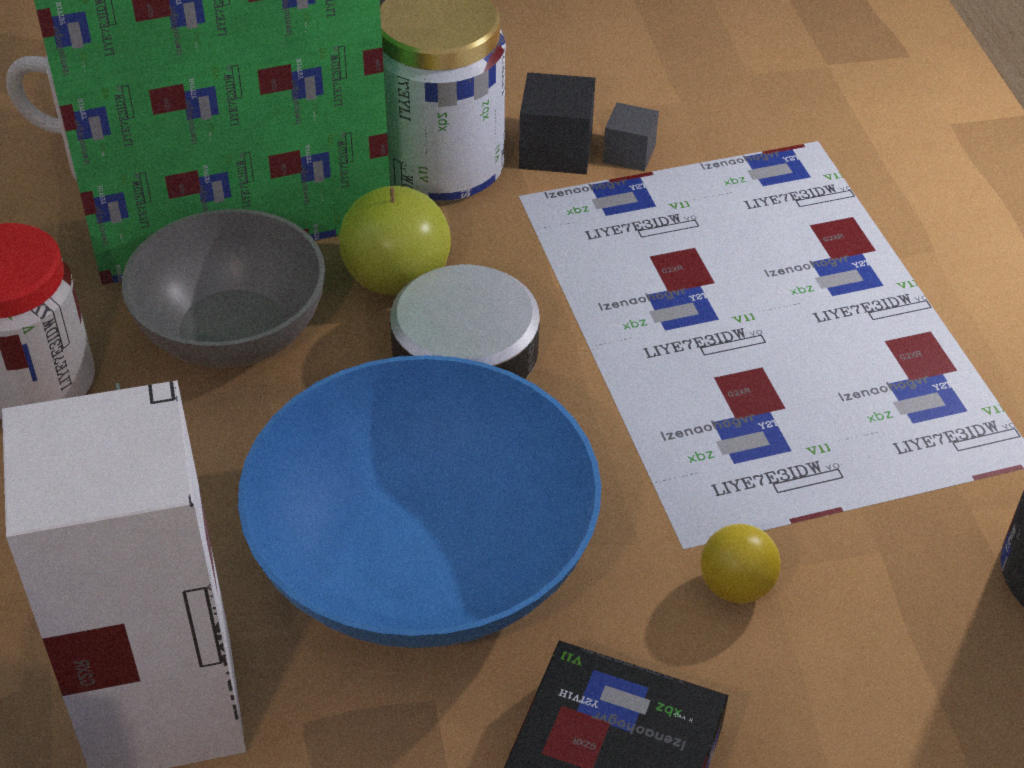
Next, the distance between the jar seen at (444, 95) and the sheet of paper seen at (767, 342). [centimetres] Just the number.
=> 24.2
Next, the distance between the bowl seen at (419, 500) and the block seen at (630, 136). [centimetres] Just the number.
=> 31.3
Does the width of the bowl seen at (419, 500) exceed 8 centimetres?
=> Yep.
How far should the jaws open to grab the block seen at (630, 136) (centimetres)? Just the number.
=> 3.3
